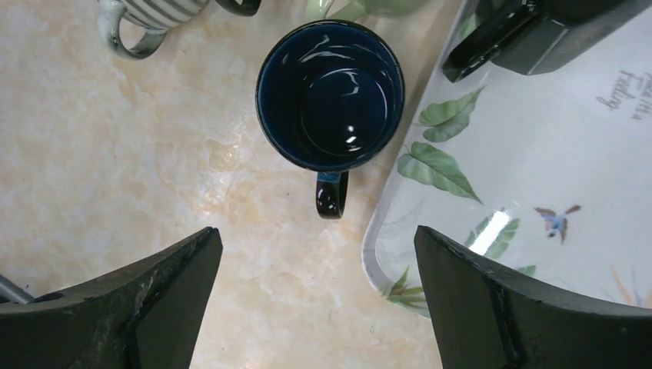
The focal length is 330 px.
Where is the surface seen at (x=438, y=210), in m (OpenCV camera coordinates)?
(0.091, 0.019, 0.268)

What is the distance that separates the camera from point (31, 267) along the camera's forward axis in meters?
0.353

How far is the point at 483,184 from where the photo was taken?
0.259m

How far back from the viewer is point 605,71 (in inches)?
9.27

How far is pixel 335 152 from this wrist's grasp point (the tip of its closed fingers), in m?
0.134

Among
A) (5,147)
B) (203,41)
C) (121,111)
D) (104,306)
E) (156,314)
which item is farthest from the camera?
(5,147)

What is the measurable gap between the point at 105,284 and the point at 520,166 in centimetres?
26.9

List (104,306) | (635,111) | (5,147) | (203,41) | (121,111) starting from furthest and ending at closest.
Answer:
(5,147)
(121,111)
(203,41)
(635,111)
(104,306)

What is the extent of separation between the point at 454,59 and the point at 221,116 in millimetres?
197

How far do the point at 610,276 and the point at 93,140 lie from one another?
1.527 ft

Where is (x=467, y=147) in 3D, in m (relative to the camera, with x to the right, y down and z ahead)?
(0.111, -0.031, 0.259)

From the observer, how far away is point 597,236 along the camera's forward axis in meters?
0.248

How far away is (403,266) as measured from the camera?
279 mm

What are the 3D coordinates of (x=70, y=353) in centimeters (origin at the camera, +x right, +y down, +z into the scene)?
(-4.7, 3.1, 6.1)

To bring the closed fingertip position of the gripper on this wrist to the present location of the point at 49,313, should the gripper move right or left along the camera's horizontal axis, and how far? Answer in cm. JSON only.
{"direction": "left", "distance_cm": 4.4}

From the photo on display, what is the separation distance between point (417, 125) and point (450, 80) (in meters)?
0.041

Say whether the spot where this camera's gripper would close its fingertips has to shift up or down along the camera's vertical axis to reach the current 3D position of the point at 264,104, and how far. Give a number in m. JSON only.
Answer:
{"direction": "up", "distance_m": 0.071}

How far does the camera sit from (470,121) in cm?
25.6

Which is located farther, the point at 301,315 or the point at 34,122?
the point at 34,122

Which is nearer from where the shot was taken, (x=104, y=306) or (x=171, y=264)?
(x=104, y=306)

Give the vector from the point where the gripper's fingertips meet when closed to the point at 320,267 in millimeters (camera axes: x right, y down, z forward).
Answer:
(-1, 51, 147)

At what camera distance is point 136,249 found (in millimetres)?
327

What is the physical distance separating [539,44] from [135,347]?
0.797ft

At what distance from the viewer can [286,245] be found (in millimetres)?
299

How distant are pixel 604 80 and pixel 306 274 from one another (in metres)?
0.275

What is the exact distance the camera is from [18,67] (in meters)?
0.330
